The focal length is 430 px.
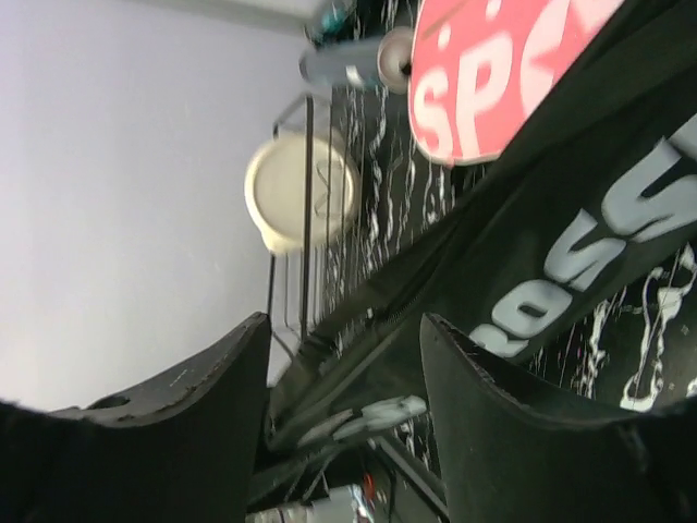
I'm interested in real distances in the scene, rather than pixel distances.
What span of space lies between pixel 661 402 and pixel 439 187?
0.310 meters

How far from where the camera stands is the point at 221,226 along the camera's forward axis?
0.849 metres

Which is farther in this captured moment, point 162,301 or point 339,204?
point 162,301

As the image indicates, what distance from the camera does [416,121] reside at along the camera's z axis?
49.9cm

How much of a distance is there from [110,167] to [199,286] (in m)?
0.269

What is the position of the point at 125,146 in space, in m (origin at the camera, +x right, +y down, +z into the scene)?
(-0.412, -0.217, 0.767)

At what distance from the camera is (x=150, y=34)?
0.756 metres

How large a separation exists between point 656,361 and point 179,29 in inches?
34.27

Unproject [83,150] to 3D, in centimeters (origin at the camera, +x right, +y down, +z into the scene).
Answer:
(-47.5, -20.3, 74.3)

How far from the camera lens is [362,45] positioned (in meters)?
0.568

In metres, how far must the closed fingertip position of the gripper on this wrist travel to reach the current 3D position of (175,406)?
0.084

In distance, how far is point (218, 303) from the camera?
0.869 meters

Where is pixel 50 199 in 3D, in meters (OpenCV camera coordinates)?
(-0.527, -0.115, 0.735)

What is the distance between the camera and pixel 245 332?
0.120 metres

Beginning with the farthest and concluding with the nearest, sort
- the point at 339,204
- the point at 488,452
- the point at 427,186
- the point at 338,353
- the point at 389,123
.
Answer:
the point at 339,204 > the point at 389,123 > the point at 427,186 > the point at 338,353 > the point at 488,452

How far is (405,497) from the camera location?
0.563 meters

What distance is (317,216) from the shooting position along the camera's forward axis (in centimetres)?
67.8

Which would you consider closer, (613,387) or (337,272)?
(613,387)

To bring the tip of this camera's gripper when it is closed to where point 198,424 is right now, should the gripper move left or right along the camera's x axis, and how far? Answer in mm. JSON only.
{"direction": "left", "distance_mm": 26}

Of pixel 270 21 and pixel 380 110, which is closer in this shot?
pixel 380 110

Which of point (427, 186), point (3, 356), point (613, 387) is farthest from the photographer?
point (3, 356)

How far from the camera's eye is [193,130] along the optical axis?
80.6 cm

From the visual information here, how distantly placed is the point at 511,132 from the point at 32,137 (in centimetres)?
77.1

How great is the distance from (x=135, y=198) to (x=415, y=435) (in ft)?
2.093

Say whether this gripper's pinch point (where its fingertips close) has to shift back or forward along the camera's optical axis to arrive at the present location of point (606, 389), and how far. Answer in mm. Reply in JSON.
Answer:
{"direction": "forward", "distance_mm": 154}

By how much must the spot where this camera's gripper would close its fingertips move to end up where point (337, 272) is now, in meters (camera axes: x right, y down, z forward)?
(-0.028, -0.006, 0.670)

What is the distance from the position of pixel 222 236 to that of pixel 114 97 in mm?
309
